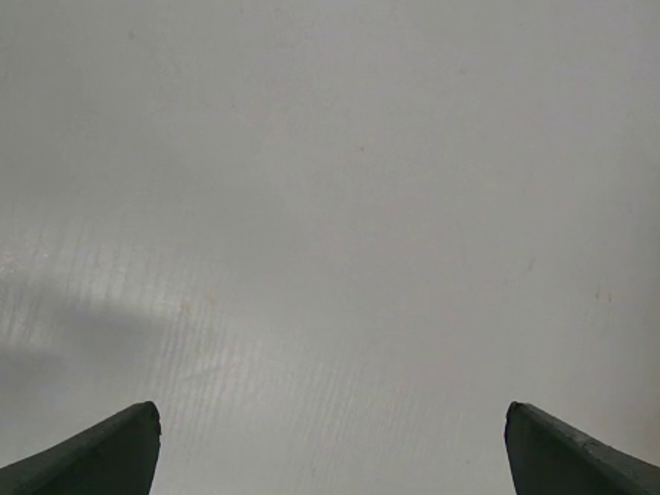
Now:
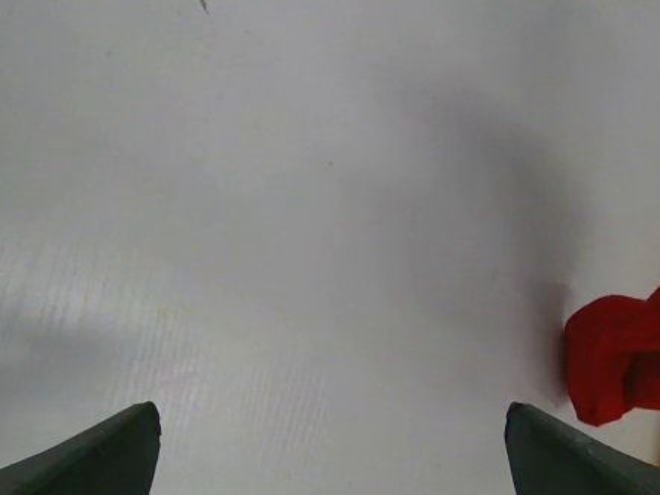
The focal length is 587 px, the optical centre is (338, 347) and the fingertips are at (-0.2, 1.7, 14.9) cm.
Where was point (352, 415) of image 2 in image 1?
[380, 410]
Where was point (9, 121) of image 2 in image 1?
[27, 109]
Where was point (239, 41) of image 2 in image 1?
[269, 21]
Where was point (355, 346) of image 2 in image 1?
[385, 340]
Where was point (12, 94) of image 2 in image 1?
[30, 81]
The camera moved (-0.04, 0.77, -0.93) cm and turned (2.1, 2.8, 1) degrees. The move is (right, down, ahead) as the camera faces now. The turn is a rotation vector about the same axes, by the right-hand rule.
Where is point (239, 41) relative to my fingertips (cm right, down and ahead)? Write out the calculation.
In image 1: (269, 21)
Lens distortion: small
Corrected for the turn = (269, 21) rotated by (-2.1, -2.8, -1) degrees = (236, 48)
Parallax in y = 48 − 41 = 7 px, too small to triangulate
Depth ≈ 25.5 cm
Right of the camera ≈ -4.4 cm
Down from the camera ≈ -13.5 cm
Offset = (right, down, depth) − fingertips = (-4.4, -13.5, 25.5) − (-0.2, 1.7, 14.9) = (-4.2, -15.2, 10.6) cm
If I closed now, would that point be between the fingertips? no
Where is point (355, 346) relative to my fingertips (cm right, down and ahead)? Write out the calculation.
In image 1: (385, 340)
Lens distortion: small
Corrected for the turn = (385, 340) rotated by (-2.1, -2.8, -1) degrees = (356, 361)
Parallax in y = 361 − 346 = 15 px
Pixels from centre = 361 − 347 = 14 px
Depth = (focal length × move down − pixels from centre × move ahead) ÷ parallax = (587 × 0.77 − 14 × (-0.93)) ÷ 15 = (451.99 − (-13.02)) ÷ 15 = 465.01 ÷ 15 = 31.0 cm
Right of the camera = (x − centre x) × depth ÷ focal length = (355 − 338) × 31.0 ÷ 587 = 0.9 cm
Down from the camera = (y − centre y) × depth ÷ focal length = (346 − 347) × 31.0 ÷ 587 = -0.1 cm
Offset = (right, down, depth) − fingertips = (0.9, -0.1, 31.0) − (-0.2, 1.7, 14.9) = (1.1, -1.8, 16.1) cm
If I closed now, would that point be between the fingertips? no
